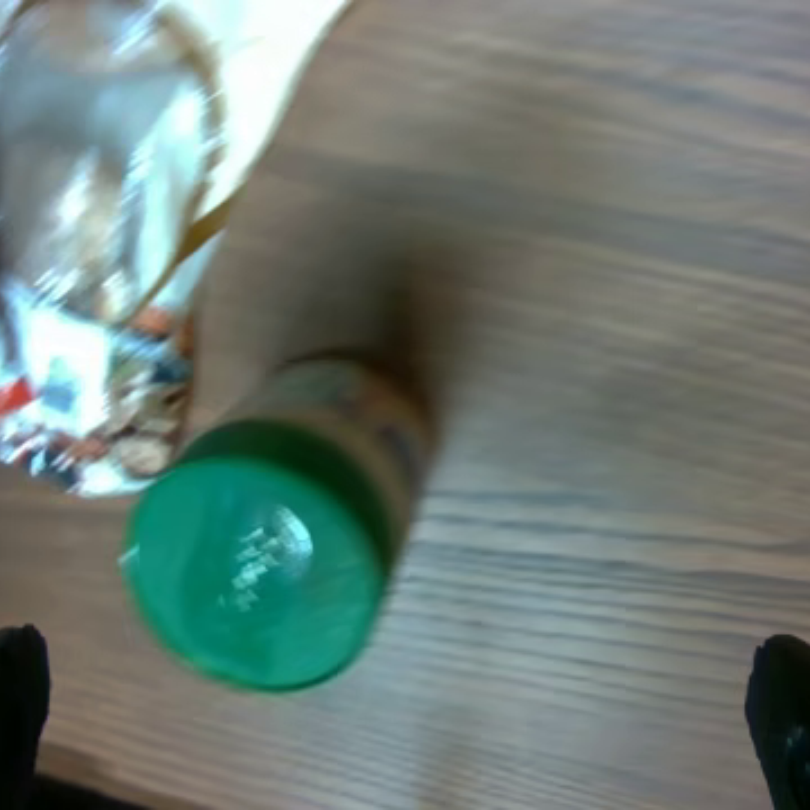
How far must I push the gripper forward so the fingertips line up with the jar seen at <271, 518>? Give it in mm. No need to be exact. Answer in a sentence.
Ignoring sideways offset, the jar seen at <271, 518> is ahead of the fingertips along the gripper's pointing direction by 69 mm.
State whether the jar seen at <271, 518> appears left or right of the gripper. Answer in a sentence.
Aligning the TCP with the jar seen at <271, 518> requires a shift to the left.
